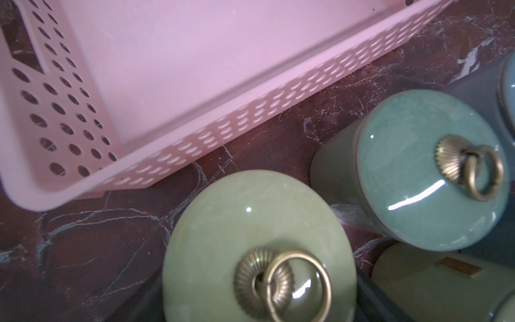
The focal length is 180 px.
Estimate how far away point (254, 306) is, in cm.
6.2
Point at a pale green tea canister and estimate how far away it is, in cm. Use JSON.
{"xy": [260, 259], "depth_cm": 6.4}
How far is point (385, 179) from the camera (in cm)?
8.8
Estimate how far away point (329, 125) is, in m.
0.18
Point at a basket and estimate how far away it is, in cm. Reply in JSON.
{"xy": [161, 77], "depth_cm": 18.0}
